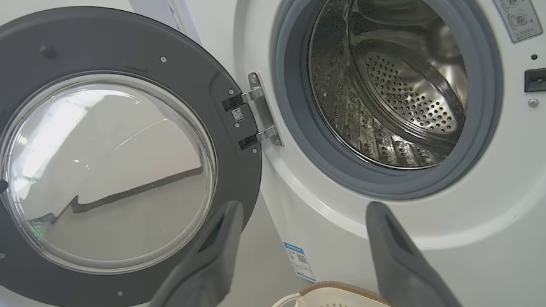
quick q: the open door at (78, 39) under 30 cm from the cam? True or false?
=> false
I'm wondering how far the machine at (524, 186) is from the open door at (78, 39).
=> 55.2 cm
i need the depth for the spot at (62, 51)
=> 40.7 cm
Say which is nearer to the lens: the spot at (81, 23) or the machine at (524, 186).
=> the machine at (524, 186)
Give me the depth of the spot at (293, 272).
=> 77.7 cm
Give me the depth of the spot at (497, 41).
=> 27.0 cm
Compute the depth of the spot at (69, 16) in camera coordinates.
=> 40.5 cm
